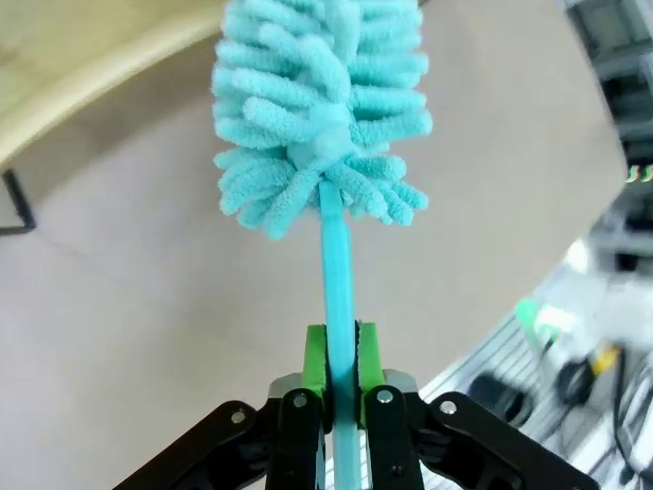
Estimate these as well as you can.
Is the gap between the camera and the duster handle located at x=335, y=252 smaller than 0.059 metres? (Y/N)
N.
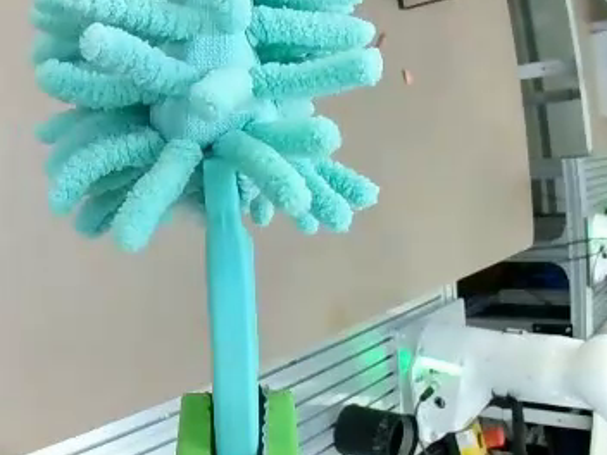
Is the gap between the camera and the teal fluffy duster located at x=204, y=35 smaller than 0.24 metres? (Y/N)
Y.
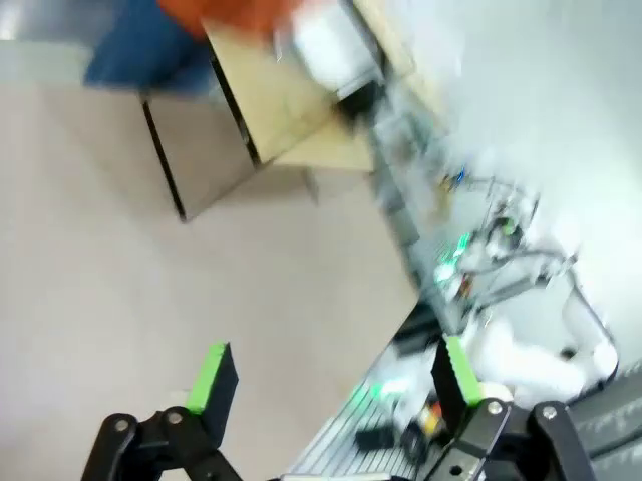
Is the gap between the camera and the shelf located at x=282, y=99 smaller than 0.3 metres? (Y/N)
N.
